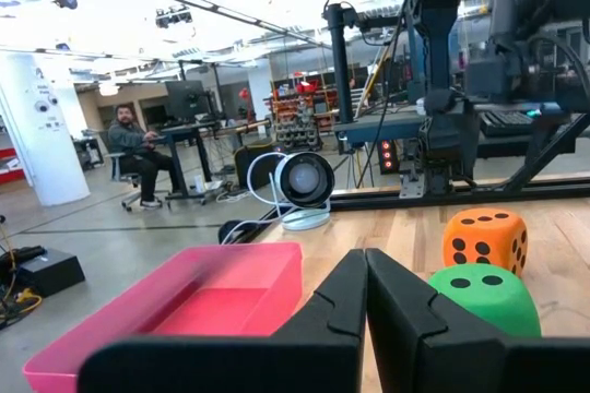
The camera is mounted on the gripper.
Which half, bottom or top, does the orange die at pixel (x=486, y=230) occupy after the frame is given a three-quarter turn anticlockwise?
bottom
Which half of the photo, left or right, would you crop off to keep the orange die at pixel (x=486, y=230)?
left
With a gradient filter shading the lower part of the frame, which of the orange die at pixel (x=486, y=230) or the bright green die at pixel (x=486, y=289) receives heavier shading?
the bright green die
